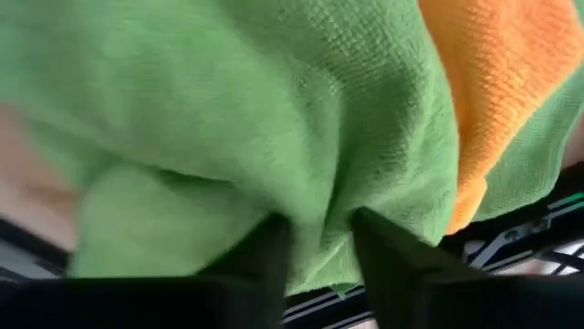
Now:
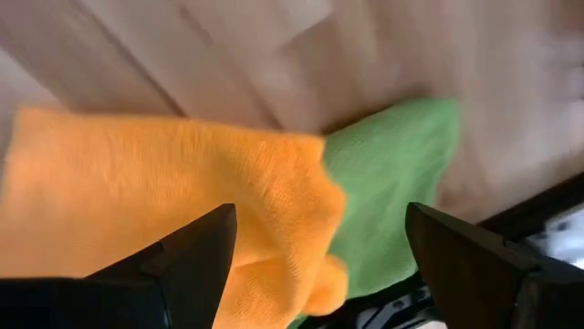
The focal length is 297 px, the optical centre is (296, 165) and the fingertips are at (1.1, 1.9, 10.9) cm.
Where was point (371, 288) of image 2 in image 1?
[490, 213]
